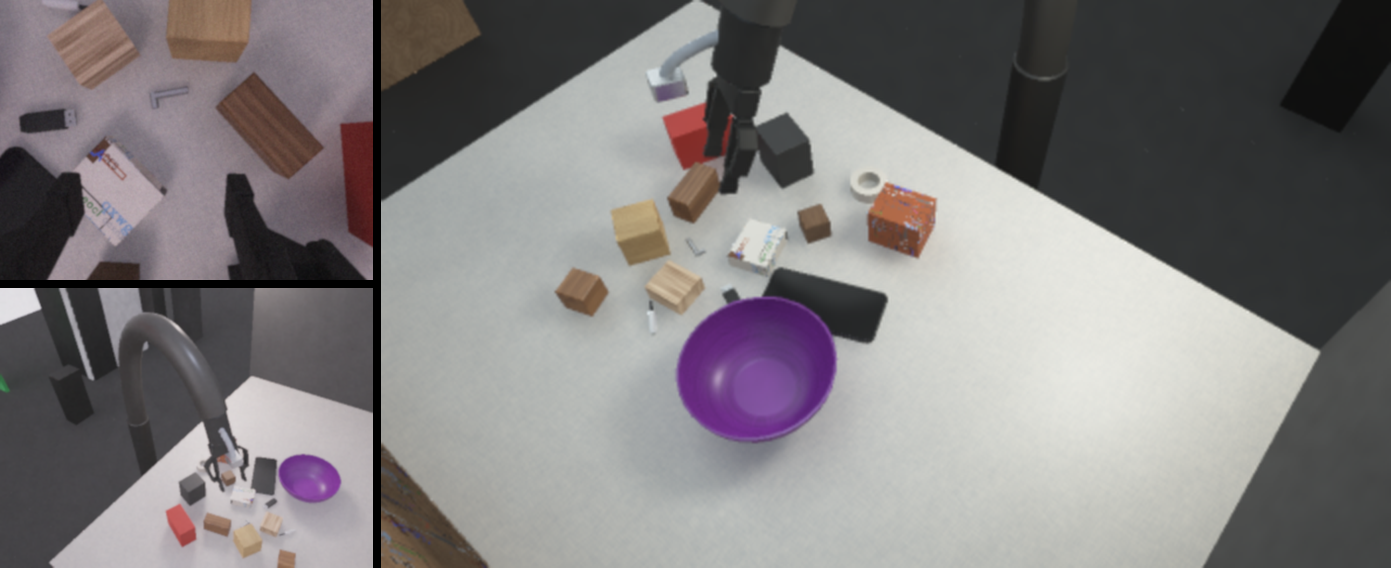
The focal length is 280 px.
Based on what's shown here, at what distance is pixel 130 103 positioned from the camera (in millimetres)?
242

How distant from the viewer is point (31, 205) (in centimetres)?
23.8

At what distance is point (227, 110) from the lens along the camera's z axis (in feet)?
0.653

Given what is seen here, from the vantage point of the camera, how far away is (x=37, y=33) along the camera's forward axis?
24.2 cm

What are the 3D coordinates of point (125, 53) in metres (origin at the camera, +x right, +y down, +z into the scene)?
(-0.049, -0.070, 0.217)

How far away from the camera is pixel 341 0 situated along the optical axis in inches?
9.28

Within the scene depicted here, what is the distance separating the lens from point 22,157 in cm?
23.7

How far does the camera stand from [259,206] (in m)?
0.242

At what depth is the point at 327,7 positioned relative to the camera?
236mm

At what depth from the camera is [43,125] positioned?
0.773 ft
